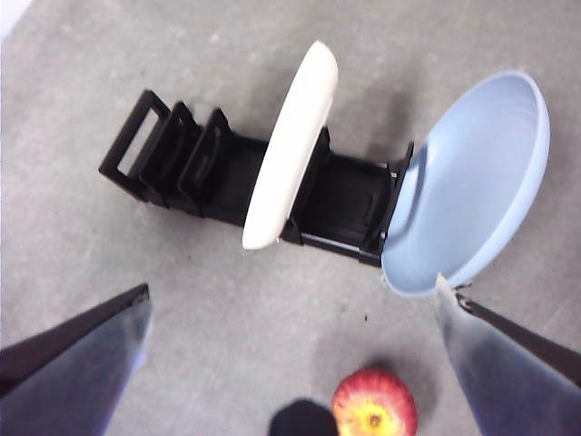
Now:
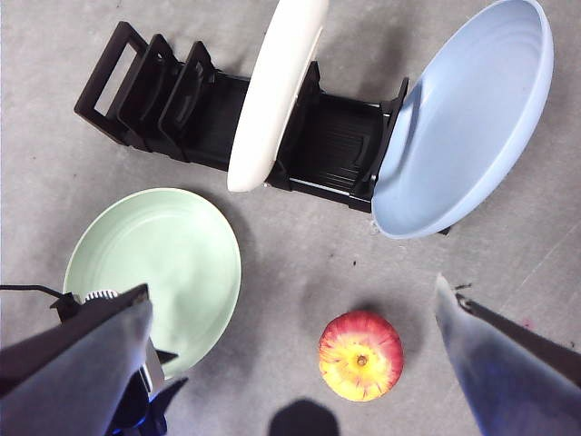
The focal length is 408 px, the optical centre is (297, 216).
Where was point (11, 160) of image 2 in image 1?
[34, 215]
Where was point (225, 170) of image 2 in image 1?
[240, 226]
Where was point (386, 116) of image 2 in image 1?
[393, 176]
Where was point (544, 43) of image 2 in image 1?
[539, 116]
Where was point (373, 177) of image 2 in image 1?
[382, 235]
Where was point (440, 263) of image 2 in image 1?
hidden
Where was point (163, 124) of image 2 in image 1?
[182, 183]
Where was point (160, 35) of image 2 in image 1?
[181, 102]
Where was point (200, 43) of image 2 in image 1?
[219, 109]
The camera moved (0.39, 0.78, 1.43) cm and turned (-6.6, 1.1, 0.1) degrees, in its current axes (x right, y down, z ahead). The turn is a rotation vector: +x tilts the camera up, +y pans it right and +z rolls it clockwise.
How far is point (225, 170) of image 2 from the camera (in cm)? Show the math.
In image 1: (240, 226)
Lens distortion: small
With the camera's turn undone = (240, 226) rotated by (6.6, -1.1, -0.1) degrees = (232, 179)
Shift in y = 179 - 170 = 9 px, too small to triangulate
Estimated depth ≈ 46.2 cm
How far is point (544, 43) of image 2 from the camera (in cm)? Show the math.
In image 1: (539, 116)
Lens distortion: small
With the camera's turn undone = (539, 116) rotated by (6.6, -1.1, -0.1) degrees = (537, 66)
Shift in y = 66 - 43 = 23 px
Pixels from centre = 66 - 216 = -150 px
Depth = (focal length × move down - pixels from centre × move ahead) / shift = (408 × 0.78 - (-150) × 1.43) / 23 = (318.24 - (-214.5)) / 23 = 532.74 / 23 = 23.2 cm
